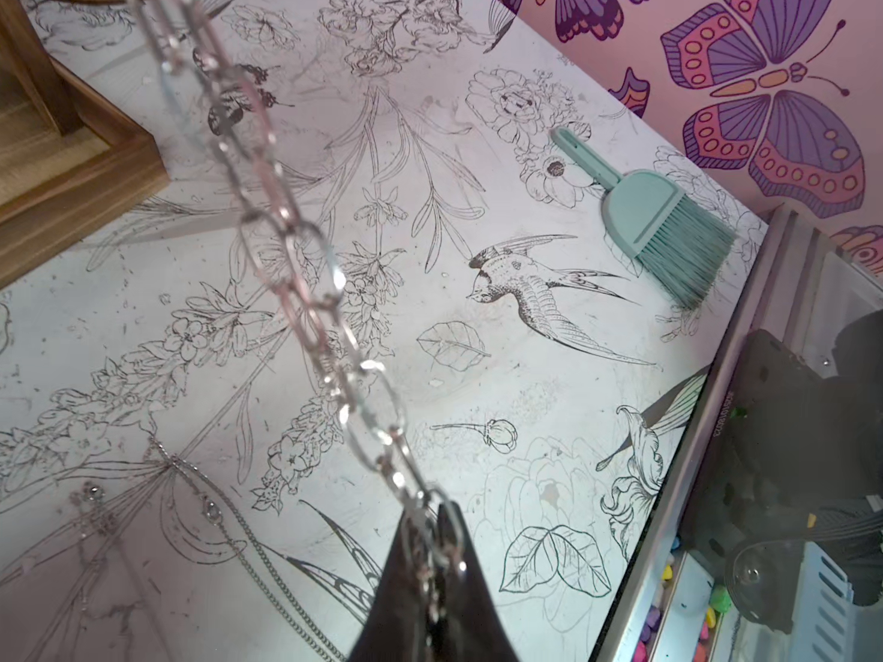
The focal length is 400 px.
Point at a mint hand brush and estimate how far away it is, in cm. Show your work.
Position in the image: (663, 231)
Endpoints: (561, 127), (715, 276)
Apparent size = √((715 - 561)² + (276 - 127)²) = 214 px
True size ≈ 19.3 cm
Distance from the camera = focal length × true size / apparent size = 400 × 19.3 / 214 = 36.1 cm
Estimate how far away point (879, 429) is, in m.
0.197
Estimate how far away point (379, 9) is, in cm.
42.5
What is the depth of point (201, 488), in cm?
19.5
